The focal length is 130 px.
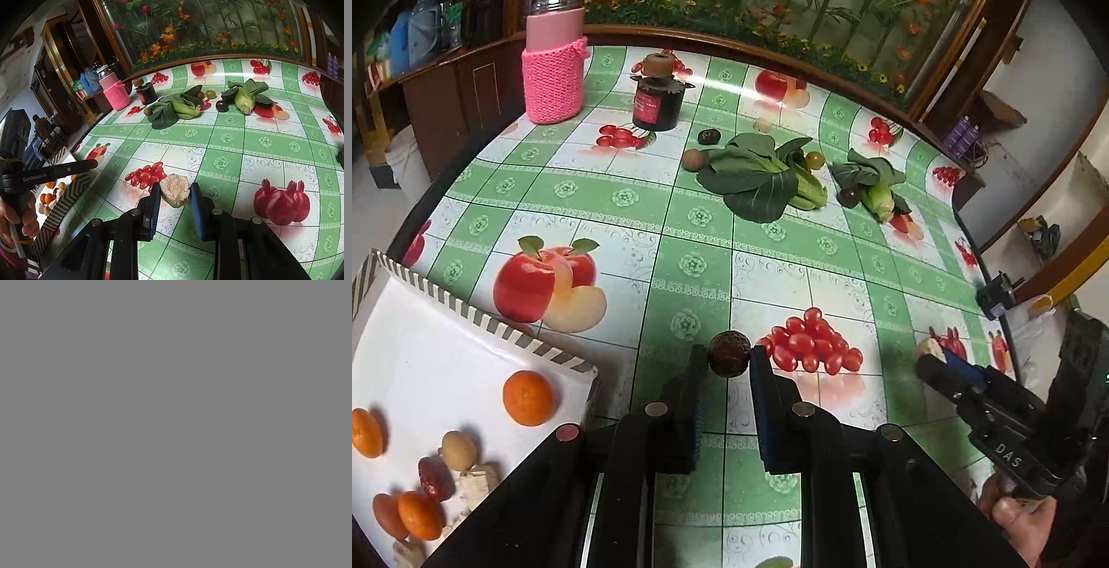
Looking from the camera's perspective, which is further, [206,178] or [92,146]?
[92,146]

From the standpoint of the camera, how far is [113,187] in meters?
0.22

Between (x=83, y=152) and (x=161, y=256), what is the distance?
37.2 centimetres

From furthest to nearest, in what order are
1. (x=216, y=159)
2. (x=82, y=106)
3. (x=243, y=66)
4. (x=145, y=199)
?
(x=82, y=106) → (x=243, y=66) → (x=216, y=159) → (x=145, y=199)

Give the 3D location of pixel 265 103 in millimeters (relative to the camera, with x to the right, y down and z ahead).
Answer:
(193, -105, 215)

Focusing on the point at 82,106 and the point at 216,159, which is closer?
the point at 216,159

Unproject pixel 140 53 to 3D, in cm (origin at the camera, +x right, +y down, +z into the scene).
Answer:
(-33.6, -103.0, 106.2)

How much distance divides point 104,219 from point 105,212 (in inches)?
0.58

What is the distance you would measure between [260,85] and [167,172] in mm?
279

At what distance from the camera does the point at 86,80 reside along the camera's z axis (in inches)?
49.55

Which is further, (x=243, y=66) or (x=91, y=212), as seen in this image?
(x=243, y=66)

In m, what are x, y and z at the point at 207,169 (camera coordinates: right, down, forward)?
(0.050, 0.023, 0.184)

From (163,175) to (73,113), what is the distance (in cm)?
417.7

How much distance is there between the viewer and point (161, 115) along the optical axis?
11.20 inches

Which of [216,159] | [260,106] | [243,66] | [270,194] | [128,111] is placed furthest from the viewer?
[128,111]

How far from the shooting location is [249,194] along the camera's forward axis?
5.51 inches

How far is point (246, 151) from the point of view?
0.18m

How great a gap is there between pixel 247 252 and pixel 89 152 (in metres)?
0.40

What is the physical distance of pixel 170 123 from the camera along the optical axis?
0.28 m

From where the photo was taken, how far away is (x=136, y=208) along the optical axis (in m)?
0.08

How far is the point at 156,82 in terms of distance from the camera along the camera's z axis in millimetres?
498

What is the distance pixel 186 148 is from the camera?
0.22 m
